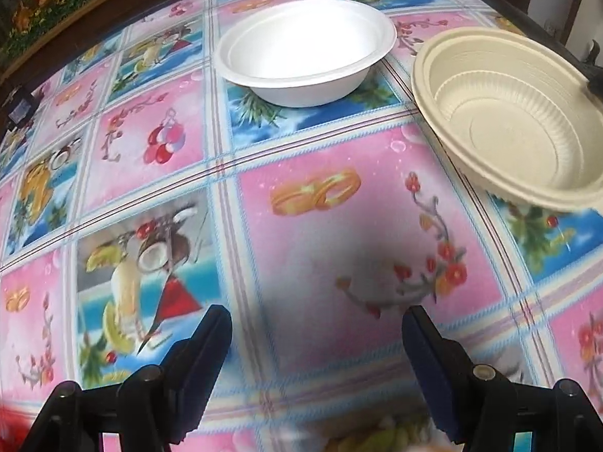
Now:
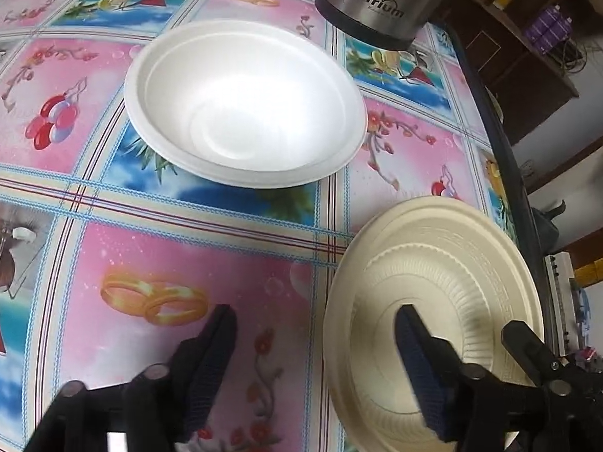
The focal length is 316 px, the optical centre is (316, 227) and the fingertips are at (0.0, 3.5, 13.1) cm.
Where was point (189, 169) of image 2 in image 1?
[297, 104]
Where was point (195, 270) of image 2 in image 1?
[337, 161]
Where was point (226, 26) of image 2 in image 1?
[254, 20]
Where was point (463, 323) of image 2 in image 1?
[542, 123]
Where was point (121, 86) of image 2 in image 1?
[205, 94]
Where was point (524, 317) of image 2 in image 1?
[577, 89]
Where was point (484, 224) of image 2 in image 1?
[494, 34]
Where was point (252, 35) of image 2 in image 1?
[276, 15]
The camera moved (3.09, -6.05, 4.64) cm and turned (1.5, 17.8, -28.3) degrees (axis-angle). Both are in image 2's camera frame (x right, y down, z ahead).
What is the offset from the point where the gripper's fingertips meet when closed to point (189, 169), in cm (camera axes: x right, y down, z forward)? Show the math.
In image 1: (297, 104)
Lens distortion: too large to triangulate
Depth ≈ 11.6 cm
Right of the camera ≈ -5.0 cm
Down from the camera ≈ -2.3 cm
Offset = (right, down, depth) - fingertips = (-5.0, -2.3, 11.6) - (0.0, 3.5, 13.1) = (-5.0, -5.8, -1.5) cm
Between the fingers? no
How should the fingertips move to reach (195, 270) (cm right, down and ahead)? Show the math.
In image 1: (337, 161)
Lens distortion: small
Without the rotation = (337, 161) rotated by (-1.5, -17.8, 28.3) degrees = (269, 162)
Disparity in y = 162 - 270 = -108 px
Pixels from centre = 162 - 227 = -65 px
Depth = (focal length × move down - pixels from centre × move ahead) / disparity = (316 × (-6.05) - (-65) × 4.64) / (-108) = (-1911.8 - (-301.6)) / (-108) = -1610.2 / (-108) = 14.9 cm
Right of the camera ≈ -6.1 cm
Down from the camera ≈ 2.1 cm
Offset = (right, down, depth) - fingertips = (-6.1, 2.1, 14.9) - (0.0, 3.5, 13.1) = (-6.1, -1.4, 1.8) cm
Between the fingers? no
